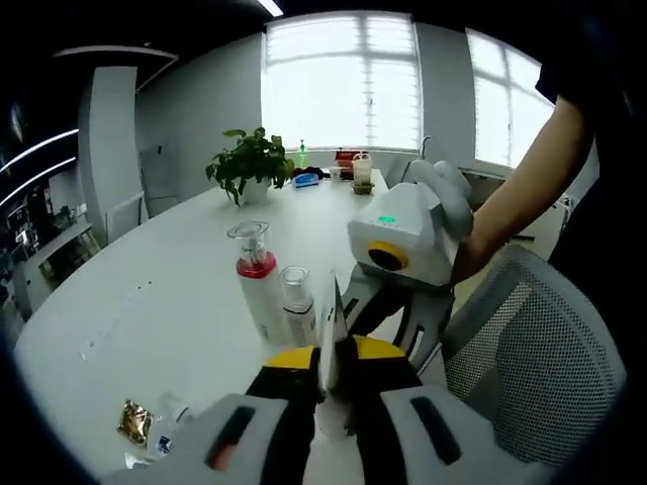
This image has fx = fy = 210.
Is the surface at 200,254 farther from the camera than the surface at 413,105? no
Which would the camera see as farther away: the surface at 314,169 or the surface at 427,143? the surface at 427,143
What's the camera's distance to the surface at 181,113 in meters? 2.07m
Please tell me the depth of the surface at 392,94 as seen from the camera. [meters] 1.83m
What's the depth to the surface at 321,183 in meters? 1.23m
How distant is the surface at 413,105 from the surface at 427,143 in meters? 0.46m
